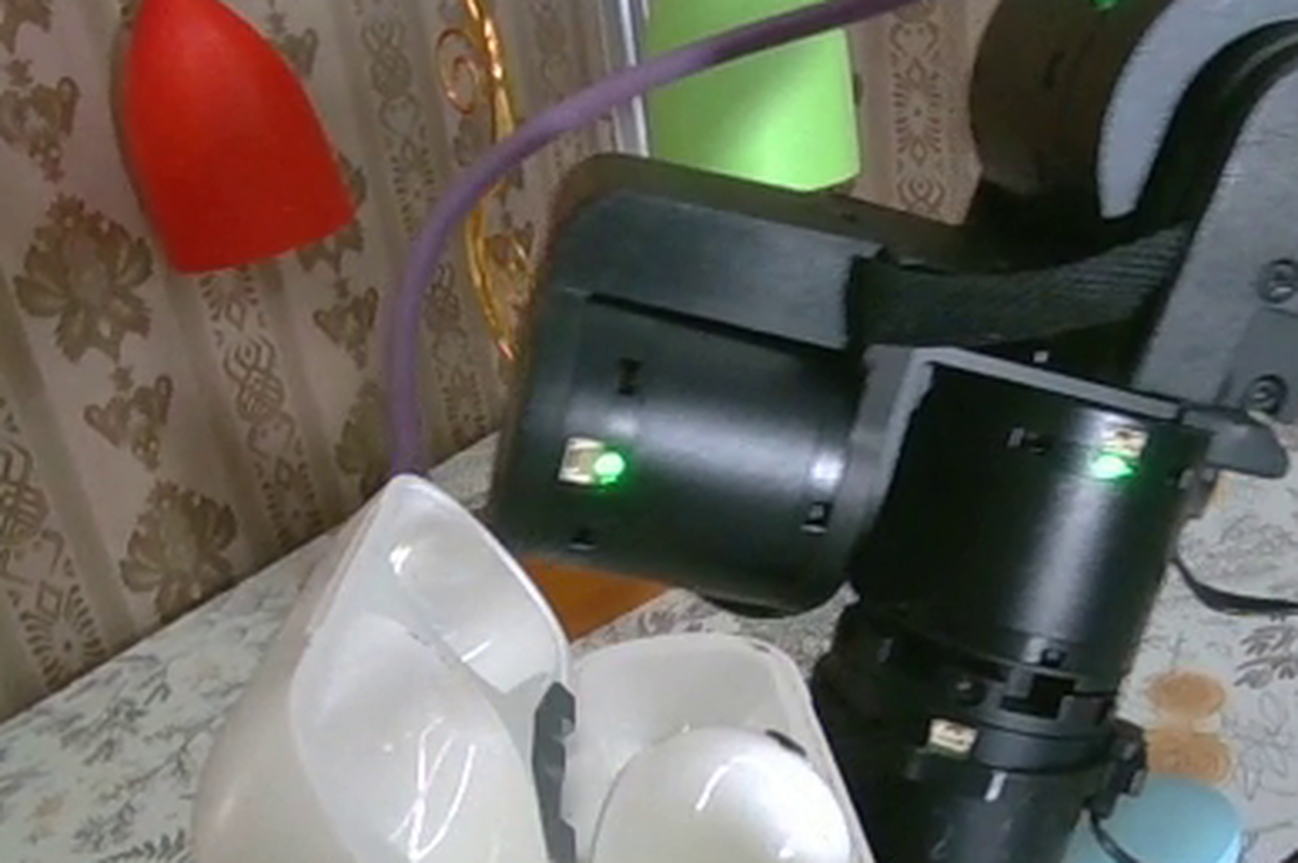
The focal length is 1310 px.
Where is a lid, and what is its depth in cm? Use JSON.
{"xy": [383, 841], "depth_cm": 6.8}
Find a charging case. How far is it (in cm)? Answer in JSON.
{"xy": [419, 757], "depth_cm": 7.3}
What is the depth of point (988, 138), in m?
0.234
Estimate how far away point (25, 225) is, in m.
0.549
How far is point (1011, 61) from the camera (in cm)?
22.3
